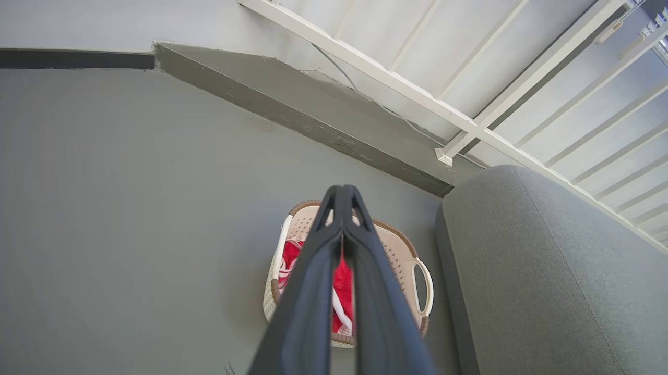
Prompt: How far off is the basket @ <402, 250> from whoever took this picture? Answer in cm.
Response: The camera is 53.7 cm from the basket @ <402, 250>.

Prompt: Can you tell how far the surface at <599, 125> is from the camera? Answer in cm.
Response: I'd say 89.7 cm.

Prompt: How much extra depth does the surface at <282, 166> have over the surface at <475, 255>? Answer in cm.
Response: 12.0 cm.

Prompt: Tell me if the surface at <99, 117> is nearer to the camera than 90 cm.
Response: Yes.

Prompt: How far into the scene is the surface at <48, 245>, counting from the camera? Answer in cm.
Response: 36.9 cm or so.

Prompt: The surface at <65, 349> — depth? Answer in cm.
Response: That's 31.1 cm.

